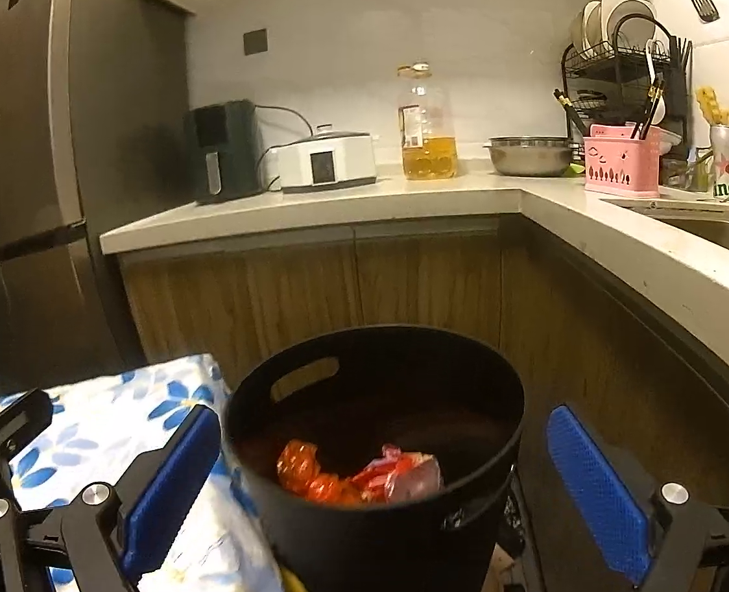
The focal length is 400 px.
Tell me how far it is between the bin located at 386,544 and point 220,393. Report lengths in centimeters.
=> 38.6 centimeters
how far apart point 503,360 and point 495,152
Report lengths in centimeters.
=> 93.4 centimeters
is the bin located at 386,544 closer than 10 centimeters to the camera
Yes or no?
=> no
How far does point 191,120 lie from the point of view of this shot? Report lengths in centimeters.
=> 105.1 centimeters
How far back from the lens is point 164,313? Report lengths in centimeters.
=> 92.3 centimeters
